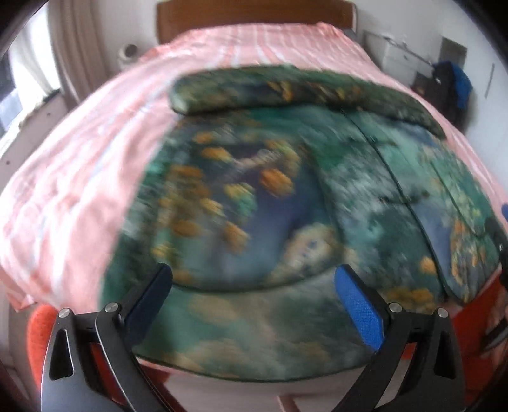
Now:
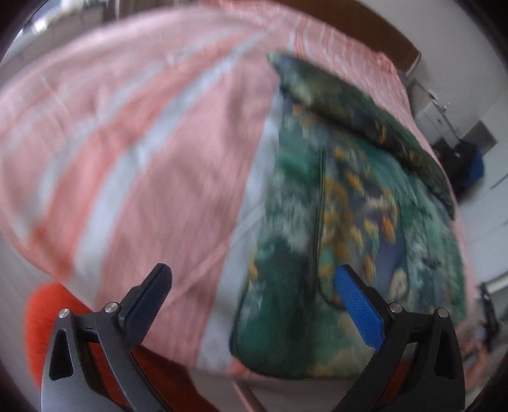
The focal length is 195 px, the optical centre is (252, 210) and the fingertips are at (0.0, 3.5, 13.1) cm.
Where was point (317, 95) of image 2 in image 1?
[191, 98]
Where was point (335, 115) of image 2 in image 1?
[215, 105]
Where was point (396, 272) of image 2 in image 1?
[302, 230]
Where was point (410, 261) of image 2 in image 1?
[345, 208]
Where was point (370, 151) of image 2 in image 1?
[269, 114]
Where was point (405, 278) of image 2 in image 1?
[329, 234]
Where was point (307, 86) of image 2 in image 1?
[181, 97]
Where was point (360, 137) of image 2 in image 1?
[256, 108]
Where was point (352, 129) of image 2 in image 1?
[243, 106]
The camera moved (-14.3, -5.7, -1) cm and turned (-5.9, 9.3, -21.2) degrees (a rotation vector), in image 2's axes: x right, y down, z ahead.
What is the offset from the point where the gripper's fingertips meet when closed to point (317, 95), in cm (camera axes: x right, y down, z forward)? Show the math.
In image 1: (191, 98)
Lens distortion: too large to triangulate
Depth by eye ≈ 22.4 cm
Right of the camera ≈ 9.1 cm
Down from the camera ≈ -16.0 cm
Offset = (right, down, depth) - fingertips = (9.1, -16.0, 22.4) - (0.0, 3.5, 13.1) = (9.1, -19.5, 9.3) cm
Between the fingers? no
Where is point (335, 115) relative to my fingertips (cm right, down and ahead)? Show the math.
In image 1: (215, 105)
Lens distortion: too large to triangulate
Depth by eye ≈ 23.4 cm
Right of the camera ≈ 11.8 cm
Down from the camera ≈ -13.5 cm
Offset = (right, down, depth) - fingertips = (11.8, -13.5, 23.4) - (0.0, 3.5, 13.1) = (11.8, -17.0, 10.3) cm
Between the fingers? no
